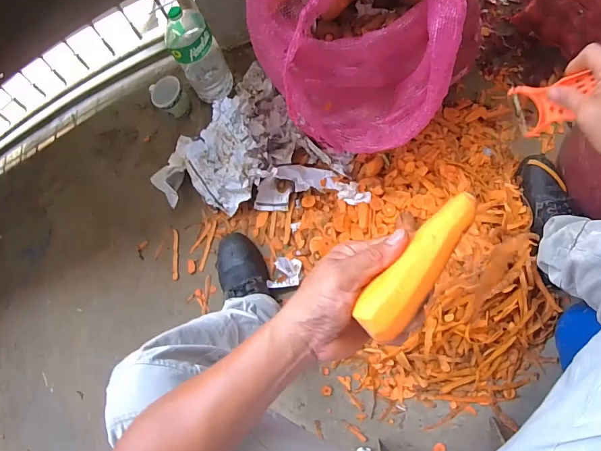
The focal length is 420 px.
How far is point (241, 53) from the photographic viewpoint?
1.031 meters

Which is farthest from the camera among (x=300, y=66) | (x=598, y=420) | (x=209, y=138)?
(x=209, y=138)

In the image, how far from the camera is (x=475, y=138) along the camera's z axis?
2.817 ft

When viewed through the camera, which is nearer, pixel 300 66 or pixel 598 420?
pixel 598 420

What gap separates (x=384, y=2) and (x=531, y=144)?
471 mm

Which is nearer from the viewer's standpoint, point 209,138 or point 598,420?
point 598,420

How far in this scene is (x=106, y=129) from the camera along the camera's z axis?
1091 mm

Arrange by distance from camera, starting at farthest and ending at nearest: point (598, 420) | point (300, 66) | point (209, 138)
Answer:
point (209, 138)
point (300, 66)
point (598, 420)

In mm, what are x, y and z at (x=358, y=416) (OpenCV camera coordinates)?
(98, 406, 814)

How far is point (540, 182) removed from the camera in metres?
0.735

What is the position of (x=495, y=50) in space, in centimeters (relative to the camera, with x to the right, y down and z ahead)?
(48.0, -44.7, 90.1)

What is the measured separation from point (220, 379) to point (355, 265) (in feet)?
0.487

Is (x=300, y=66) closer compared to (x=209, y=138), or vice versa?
(x=300, y=66)

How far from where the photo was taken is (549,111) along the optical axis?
0.359m

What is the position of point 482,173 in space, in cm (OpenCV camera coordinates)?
(38.0, -10.7, 80.5)

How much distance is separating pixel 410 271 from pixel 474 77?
786 millimetres

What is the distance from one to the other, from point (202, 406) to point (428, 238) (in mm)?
231

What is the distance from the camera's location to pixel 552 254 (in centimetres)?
62.5

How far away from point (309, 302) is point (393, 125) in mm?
499

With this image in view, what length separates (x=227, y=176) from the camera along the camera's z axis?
0.898m

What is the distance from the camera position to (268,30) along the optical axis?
25.58 inches

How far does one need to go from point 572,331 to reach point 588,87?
20.55 inches

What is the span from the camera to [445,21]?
531 mm
